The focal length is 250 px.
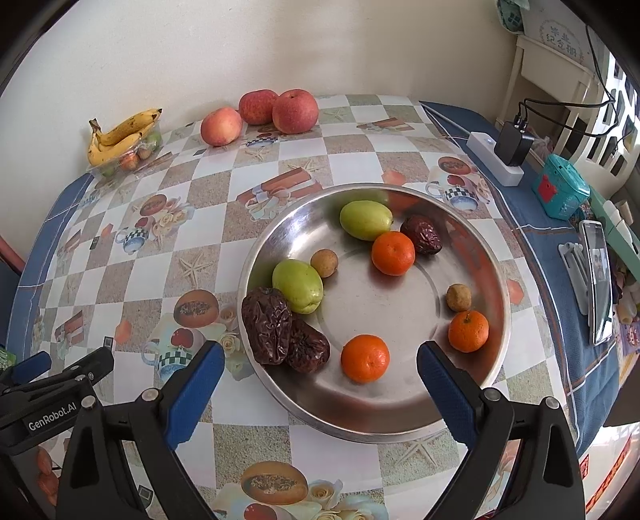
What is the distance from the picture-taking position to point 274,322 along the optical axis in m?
0.162

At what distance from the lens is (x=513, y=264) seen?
21.8 centimetres

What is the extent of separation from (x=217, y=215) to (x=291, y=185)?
9.7 cm

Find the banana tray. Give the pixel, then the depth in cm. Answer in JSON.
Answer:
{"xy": [124, 156], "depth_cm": 33.4}

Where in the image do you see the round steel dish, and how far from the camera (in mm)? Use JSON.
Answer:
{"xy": [400, 310], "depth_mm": 209}

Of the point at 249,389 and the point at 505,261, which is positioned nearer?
the point at 249,389

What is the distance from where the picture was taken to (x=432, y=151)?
302mm

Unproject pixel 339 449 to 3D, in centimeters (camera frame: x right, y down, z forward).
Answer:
(1.6, 13.4, 15.4)

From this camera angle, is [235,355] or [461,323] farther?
[235,355]

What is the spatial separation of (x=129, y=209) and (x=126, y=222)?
0.094ft

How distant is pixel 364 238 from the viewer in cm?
22.9

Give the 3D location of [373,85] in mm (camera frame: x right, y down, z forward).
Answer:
(119, -413, 408)

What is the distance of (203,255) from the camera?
0.250 m

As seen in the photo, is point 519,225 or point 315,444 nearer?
point 315,444

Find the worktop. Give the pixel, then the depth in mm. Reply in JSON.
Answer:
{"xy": [320, 168], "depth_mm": 293}

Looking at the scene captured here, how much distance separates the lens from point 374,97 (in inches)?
15.81

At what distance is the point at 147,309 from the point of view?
22.2 centimetres

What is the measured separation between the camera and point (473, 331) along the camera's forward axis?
162 mm

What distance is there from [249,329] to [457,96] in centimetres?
65.4
